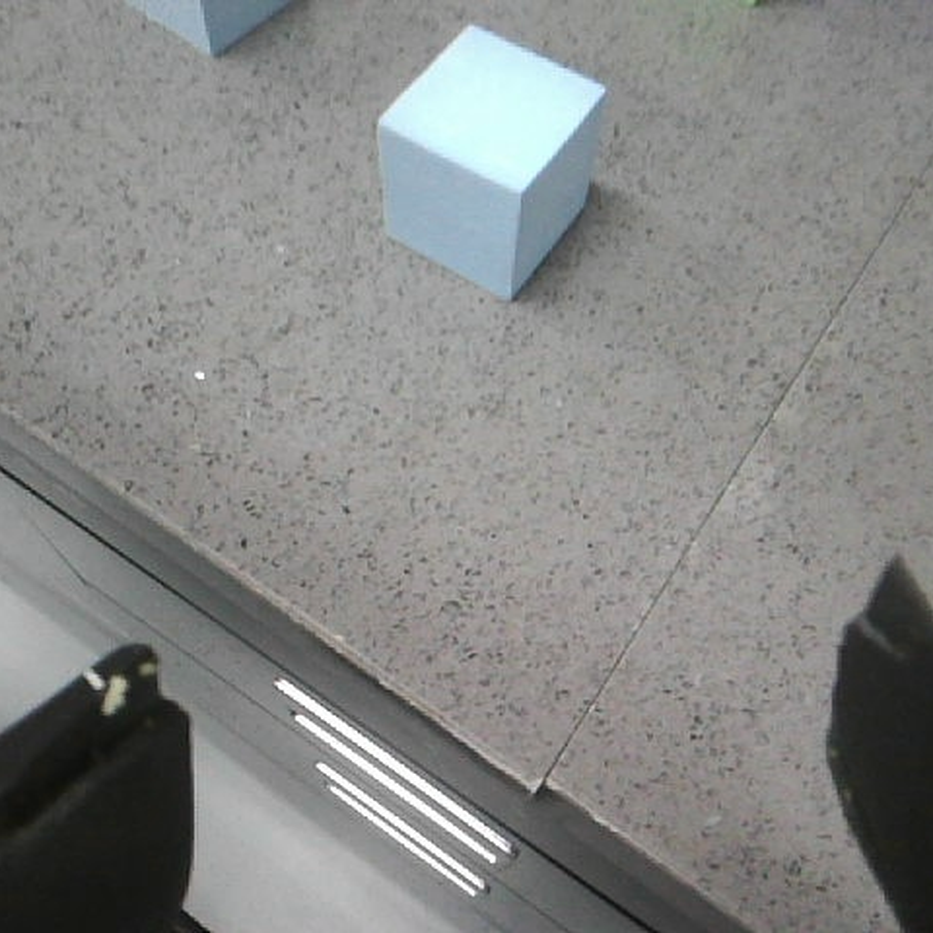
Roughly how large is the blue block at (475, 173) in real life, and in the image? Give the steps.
True size ≈ 8.1 cm
Edges: (430, 256), (539, 56)
Apparent size = √((539 - 430)² + (256 - 56)²) = 228 px
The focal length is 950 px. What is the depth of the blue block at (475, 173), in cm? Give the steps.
Depth = focal length × true size / apparent size = 950 × 8.1 / 228 = 33.8 cm
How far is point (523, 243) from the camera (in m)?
0.34
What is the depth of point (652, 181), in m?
0.40
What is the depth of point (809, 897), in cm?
27.4
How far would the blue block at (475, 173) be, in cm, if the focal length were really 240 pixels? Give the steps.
Depth = focal length × true size / apparent size = 240 × 8.1 / 228 = 8.5 cm
